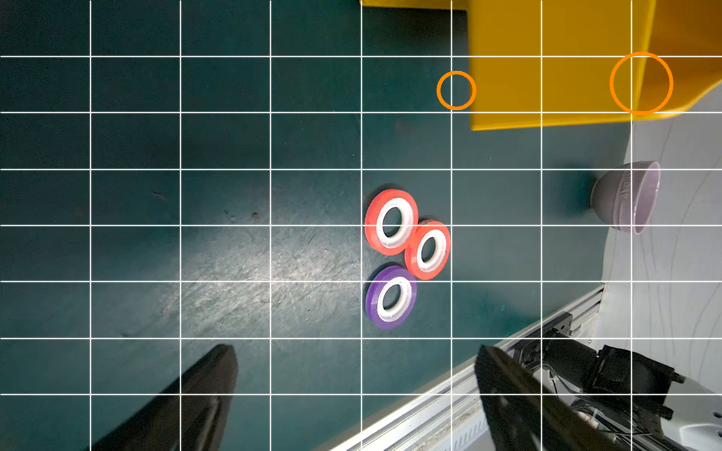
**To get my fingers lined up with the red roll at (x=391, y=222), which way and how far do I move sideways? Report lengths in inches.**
1.1 inches right

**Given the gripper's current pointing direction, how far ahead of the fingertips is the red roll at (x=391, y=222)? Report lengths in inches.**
roughly 4.8 inches

